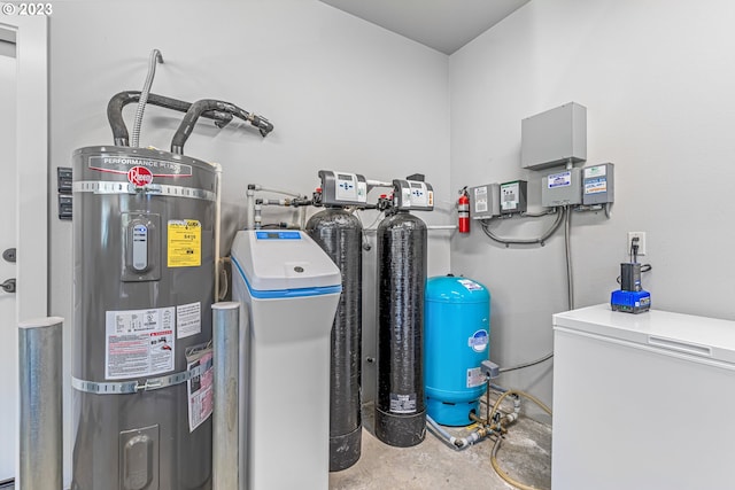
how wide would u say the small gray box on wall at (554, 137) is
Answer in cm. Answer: 30.8
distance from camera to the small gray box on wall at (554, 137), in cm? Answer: 209.8
